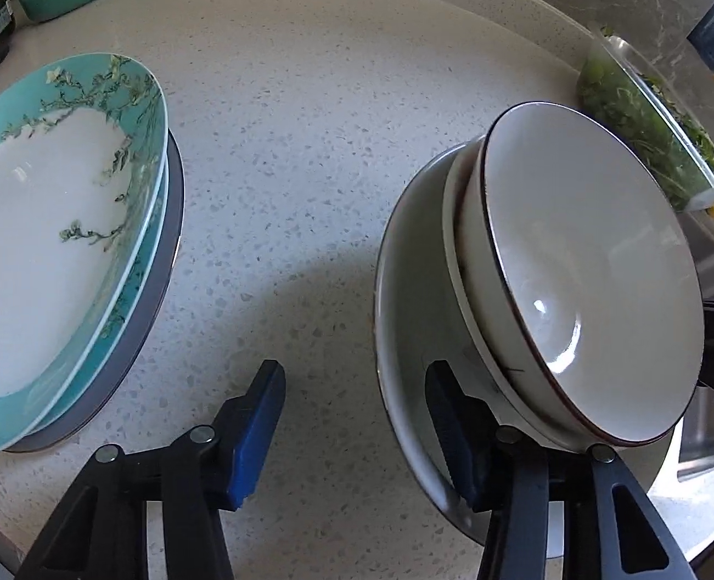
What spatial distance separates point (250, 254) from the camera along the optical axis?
14.1 cm

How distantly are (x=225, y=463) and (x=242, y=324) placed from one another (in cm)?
7.0

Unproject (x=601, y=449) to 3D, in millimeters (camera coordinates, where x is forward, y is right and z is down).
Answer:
(64, 65, 42)

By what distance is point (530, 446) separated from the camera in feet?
0.22

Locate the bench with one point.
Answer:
(301, 113)

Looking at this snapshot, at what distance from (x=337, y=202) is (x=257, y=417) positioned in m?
0.11

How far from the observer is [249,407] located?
3.42 inches

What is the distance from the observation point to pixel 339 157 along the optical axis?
0.17 meters

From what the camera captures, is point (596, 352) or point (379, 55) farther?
point (379, 55)

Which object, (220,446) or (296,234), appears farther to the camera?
(296,234)

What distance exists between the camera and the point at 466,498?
0.222ft

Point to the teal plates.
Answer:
(48,239)

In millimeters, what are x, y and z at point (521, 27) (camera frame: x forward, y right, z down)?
(301, 215, -349)

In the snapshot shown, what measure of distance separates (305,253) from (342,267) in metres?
0.02

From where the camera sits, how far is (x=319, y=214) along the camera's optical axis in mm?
155

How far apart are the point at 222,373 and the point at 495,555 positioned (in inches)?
4.45

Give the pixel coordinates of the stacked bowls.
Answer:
[575, 272]

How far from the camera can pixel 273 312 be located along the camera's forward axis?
0.14 metres

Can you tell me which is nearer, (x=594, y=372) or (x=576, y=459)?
(x=576, y=459)

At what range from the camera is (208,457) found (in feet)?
0.23
